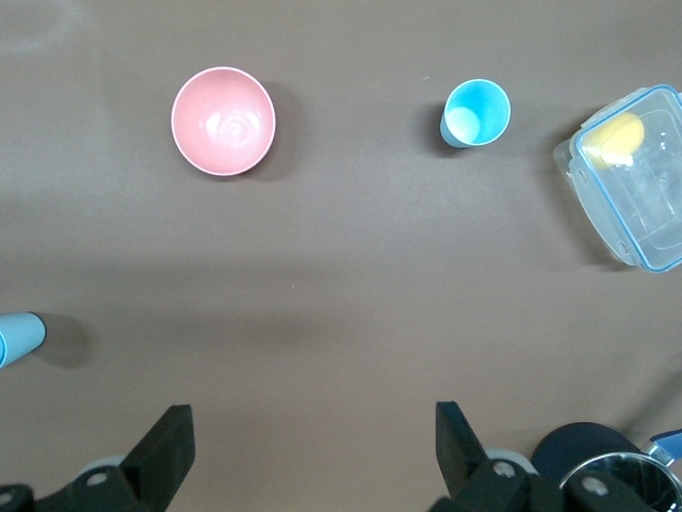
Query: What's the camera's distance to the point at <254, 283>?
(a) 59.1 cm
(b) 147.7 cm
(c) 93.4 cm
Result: (a)
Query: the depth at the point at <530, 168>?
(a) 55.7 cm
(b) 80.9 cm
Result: (a)
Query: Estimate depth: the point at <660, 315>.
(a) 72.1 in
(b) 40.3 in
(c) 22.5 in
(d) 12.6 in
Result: (c)
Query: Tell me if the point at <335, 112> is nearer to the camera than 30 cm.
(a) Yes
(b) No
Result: (b)
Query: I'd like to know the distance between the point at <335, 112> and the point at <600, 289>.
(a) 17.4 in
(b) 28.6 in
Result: (a)
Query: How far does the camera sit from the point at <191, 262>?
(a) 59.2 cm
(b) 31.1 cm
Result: (a)
